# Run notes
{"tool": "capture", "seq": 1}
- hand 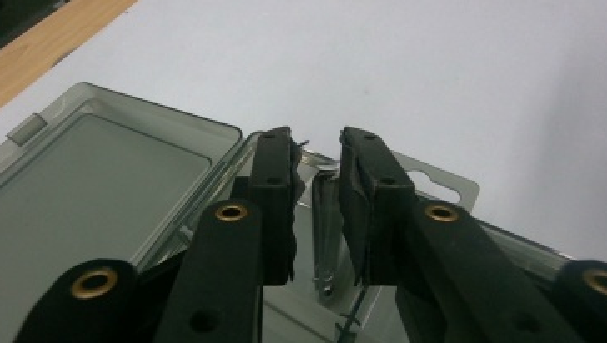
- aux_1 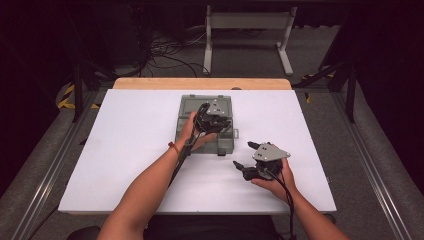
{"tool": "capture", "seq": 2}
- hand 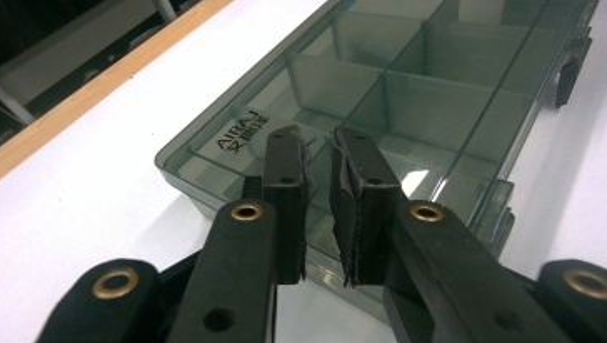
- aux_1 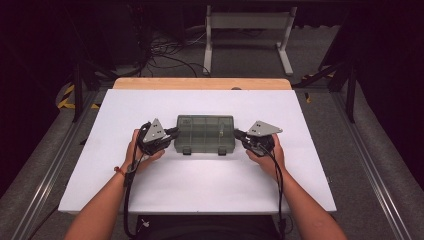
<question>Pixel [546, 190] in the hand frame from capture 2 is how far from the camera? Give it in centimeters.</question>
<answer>16.3</answer>
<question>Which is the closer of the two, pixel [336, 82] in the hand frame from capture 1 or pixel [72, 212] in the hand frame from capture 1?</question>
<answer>pixel [72, 212] in the hand frame from capture 1</answer>
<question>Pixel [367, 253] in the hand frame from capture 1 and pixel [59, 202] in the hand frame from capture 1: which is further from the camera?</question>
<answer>pixel [59, 202] in the hand frame from capture 1</answer>
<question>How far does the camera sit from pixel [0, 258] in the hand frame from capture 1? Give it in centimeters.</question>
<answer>16.5</answer>
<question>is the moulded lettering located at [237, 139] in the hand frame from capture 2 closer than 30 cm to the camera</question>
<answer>Yes</answer>
